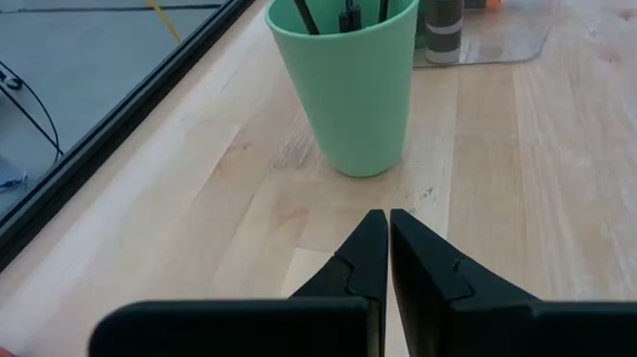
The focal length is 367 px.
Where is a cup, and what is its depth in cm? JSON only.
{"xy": [346, 70], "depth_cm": 19.6}
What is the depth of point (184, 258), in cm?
25.0
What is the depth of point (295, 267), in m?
0.234
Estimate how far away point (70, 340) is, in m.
0.221
